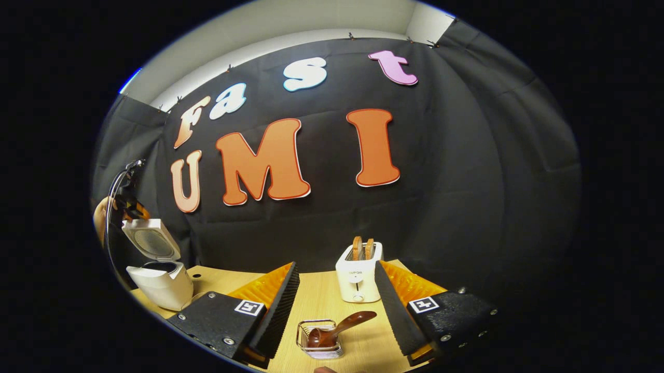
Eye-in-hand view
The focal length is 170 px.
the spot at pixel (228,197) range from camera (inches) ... 22.6
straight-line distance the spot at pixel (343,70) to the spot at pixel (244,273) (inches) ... 45.1
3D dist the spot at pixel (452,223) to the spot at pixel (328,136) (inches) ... 24.6
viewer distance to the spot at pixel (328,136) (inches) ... 21.4
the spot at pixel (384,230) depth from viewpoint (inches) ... 23.5
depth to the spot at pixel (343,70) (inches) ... 20.2
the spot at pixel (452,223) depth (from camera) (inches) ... 21.4
